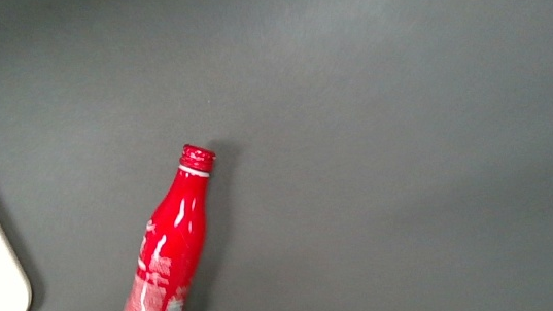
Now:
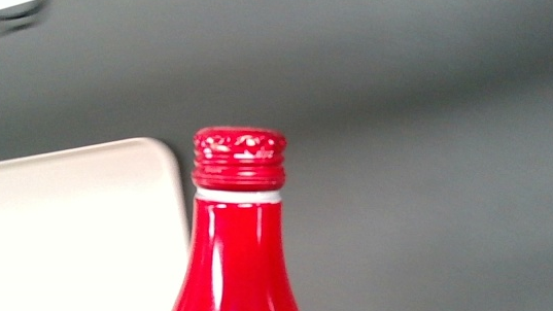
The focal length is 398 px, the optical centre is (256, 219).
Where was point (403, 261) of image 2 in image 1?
[185, 129]
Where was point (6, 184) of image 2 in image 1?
out of view
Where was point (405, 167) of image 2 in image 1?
[156, 21]
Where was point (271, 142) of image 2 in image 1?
moved
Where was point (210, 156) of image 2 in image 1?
moved
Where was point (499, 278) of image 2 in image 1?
[295, 121]
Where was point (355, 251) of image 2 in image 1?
[132, 132]
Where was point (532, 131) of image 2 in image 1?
out of view
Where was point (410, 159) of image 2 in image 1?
[159, 9]
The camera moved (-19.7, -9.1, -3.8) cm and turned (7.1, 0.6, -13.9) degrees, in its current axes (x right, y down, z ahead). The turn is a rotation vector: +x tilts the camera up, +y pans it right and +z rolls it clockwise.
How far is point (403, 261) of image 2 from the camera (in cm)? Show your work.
Match in image 1: (185, 129)
Lens distortion: small
Without the rotation = (185, 129) rotated by (-7.1, -0.6, 13.9) degrees = (200, 165)
Disparity in x = 200 - 403 = -203 px
Pixels from centre = 200 - 256 = -56 px
Depth = (focal length × move right - pixels from centre × move ahead) / disparity = (398 × (-19.7) - (-56) × (-3.8)) / (-203) = (-7840.6 - 212.8) / (-203) = -8053.4 / (-203) = 39.7 cm
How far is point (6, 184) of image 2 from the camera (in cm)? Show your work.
Match in image 1: out of view, so can't triangulate
Estimated depth ≈ 41.1 cm
